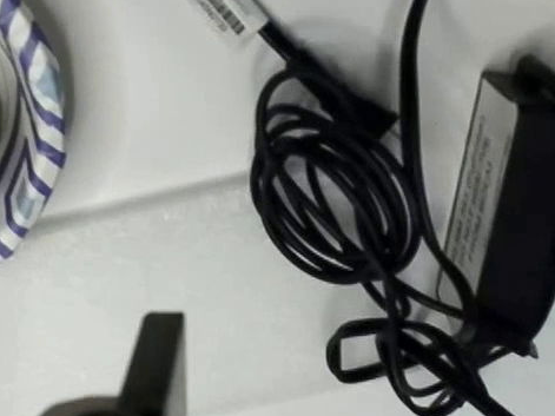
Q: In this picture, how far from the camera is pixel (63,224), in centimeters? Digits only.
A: 36.9
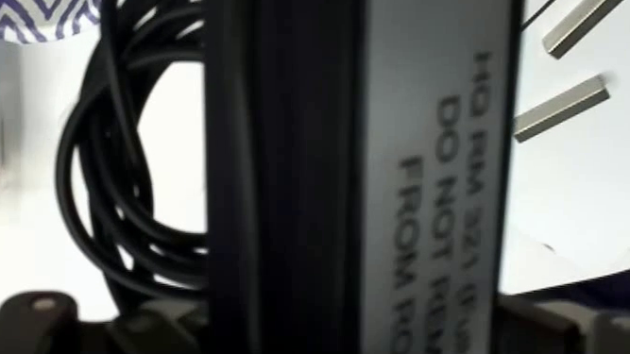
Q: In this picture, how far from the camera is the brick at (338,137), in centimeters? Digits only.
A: 9.8
